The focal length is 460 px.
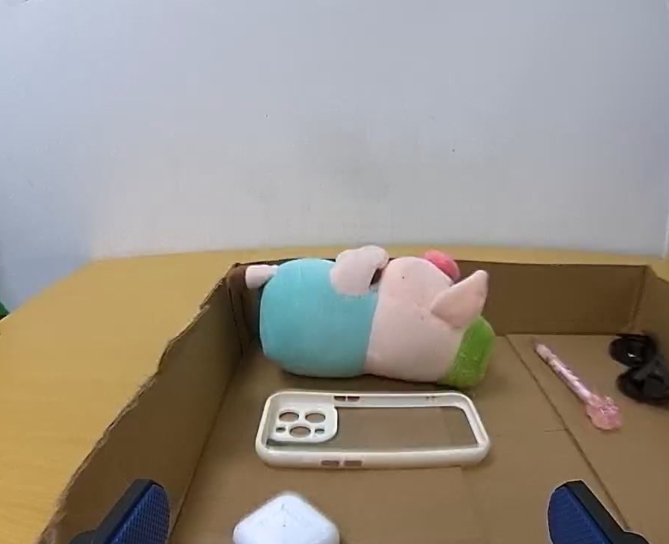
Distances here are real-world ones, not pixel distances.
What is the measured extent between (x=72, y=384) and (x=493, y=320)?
0.42 metres

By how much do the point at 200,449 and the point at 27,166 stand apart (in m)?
0.89

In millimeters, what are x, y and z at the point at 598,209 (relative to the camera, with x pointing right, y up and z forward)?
(566, 157, 875)

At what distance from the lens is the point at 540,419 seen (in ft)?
0.99

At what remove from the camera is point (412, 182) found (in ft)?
2.84

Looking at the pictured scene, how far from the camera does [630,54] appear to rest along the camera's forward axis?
77.6cm

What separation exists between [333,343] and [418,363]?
0.07 metres

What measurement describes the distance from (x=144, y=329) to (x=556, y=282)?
45.9 cm

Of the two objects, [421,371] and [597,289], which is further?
[597,289]

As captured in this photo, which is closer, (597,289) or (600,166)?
(597,289)

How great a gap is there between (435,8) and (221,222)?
0.59 m

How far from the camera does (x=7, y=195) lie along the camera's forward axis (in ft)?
2.79

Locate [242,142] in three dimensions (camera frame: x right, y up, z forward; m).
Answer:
(-0.174, 0.250, 0.843)

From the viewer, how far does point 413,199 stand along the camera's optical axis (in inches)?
34.49

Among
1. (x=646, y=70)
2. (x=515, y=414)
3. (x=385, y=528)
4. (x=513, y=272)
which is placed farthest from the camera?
(x=646, y=70)

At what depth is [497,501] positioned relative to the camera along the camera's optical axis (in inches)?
8.86

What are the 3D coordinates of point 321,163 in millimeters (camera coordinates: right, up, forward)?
(-26, 208, 855)

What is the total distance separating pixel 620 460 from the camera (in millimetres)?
246

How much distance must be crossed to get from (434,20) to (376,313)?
0.70 m

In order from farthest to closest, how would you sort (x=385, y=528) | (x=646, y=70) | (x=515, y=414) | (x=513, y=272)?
(x=646, y=70)
(x=513, y=272)
(x=515, y=414)
(x=385, y=528)

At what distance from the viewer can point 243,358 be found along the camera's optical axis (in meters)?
0.40

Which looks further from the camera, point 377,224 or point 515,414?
point 377,224

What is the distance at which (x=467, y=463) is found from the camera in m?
0.26
